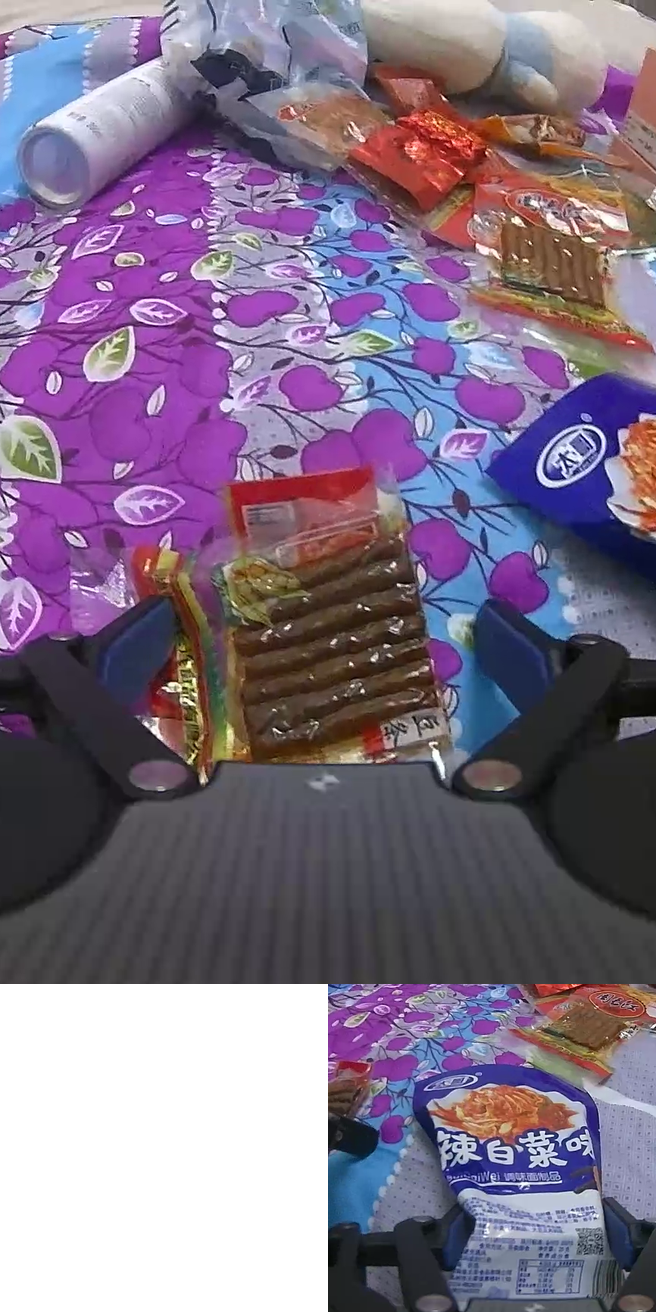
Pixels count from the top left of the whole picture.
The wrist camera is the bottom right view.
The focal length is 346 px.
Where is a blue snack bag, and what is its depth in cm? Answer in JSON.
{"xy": [517, 1133], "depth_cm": 15.6}
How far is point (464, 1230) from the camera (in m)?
0.113
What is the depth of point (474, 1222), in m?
0.119
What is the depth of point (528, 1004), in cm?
32.8
